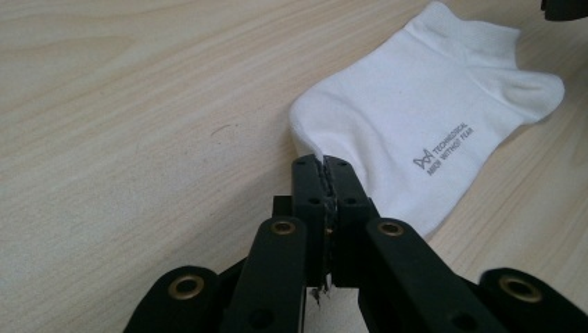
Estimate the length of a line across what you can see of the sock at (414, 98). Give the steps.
True span ≈ 8.0 cm
Opposite edges: (370, 54), (482, 164)
Span in pixels = √((482 - 370)² + (164 - 54)²) = 157 px
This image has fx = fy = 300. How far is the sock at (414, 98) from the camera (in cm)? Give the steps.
Depth = focal length × true span / span in pixels = 300 × 8.0 / 157 = 15.3 cm
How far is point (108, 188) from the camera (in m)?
0.106
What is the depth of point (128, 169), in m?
0.110
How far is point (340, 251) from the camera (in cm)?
7.7
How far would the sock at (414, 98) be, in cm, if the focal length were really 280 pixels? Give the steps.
Depth = focal length × true span / span in pixels = 280 × 8.0 / 157 = 14.3 cm
